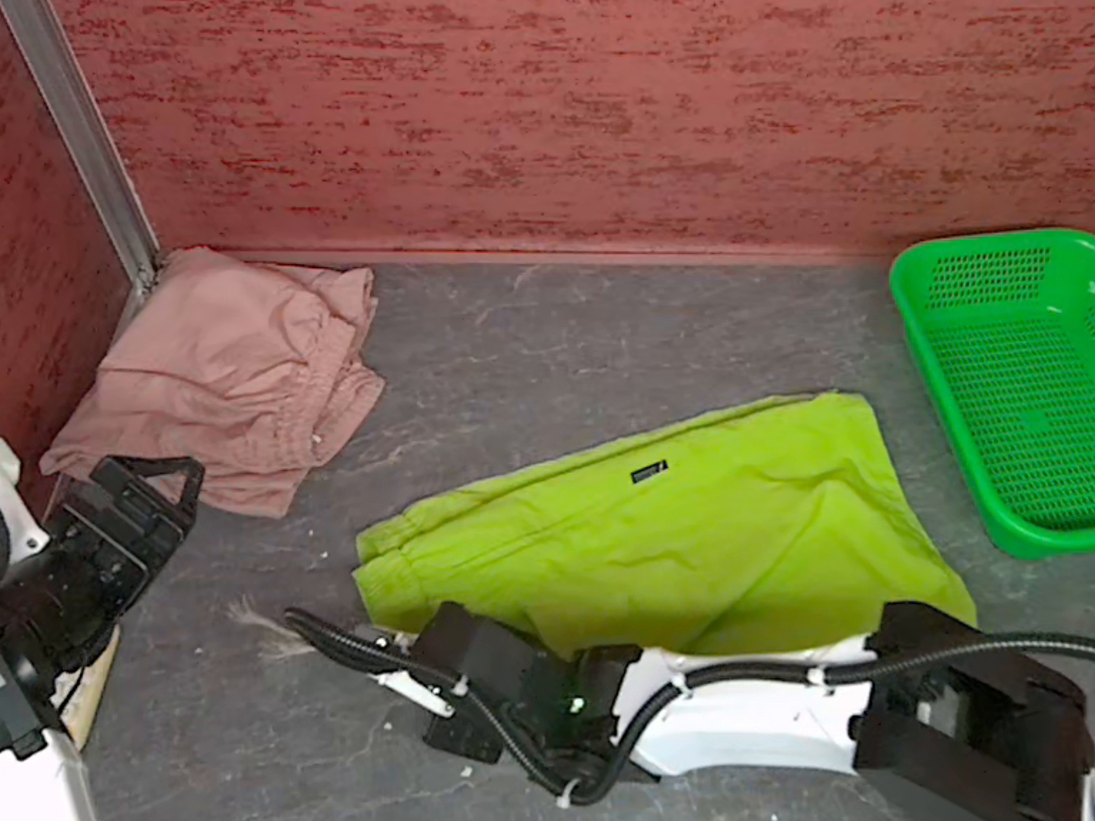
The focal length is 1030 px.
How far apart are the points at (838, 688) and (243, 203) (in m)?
0.938
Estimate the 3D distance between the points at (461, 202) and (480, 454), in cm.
31.7
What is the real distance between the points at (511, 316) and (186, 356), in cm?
35.5
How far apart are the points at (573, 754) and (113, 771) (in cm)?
45.6
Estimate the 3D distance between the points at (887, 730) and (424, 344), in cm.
76.4
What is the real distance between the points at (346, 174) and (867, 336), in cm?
62.0
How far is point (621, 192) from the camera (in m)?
1.188
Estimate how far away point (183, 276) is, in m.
1.140
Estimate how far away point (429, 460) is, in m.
1.057
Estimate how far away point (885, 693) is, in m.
0.523
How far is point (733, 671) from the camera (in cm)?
58.4
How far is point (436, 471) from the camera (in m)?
1.045
